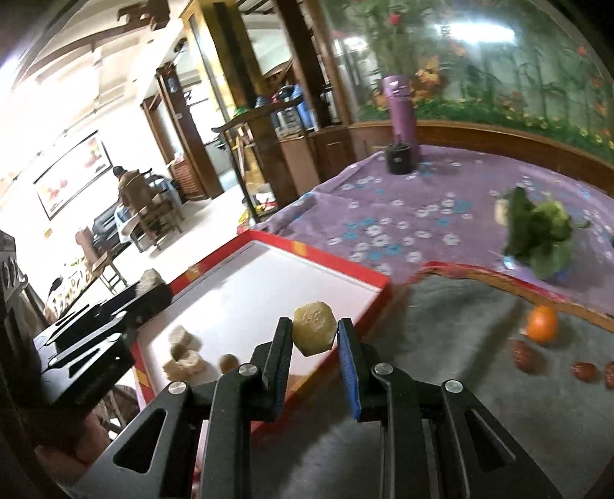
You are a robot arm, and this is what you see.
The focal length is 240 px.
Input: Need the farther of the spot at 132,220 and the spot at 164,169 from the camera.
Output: spot at 164,169
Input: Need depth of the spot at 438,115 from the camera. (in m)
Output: 0.96
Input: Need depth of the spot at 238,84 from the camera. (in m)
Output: 1.59
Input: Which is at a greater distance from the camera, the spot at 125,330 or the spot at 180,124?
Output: spot at 180,124
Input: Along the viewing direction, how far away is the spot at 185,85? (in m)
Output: 3.26
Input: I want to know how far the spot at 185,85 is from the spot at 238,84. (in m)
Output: 3.28
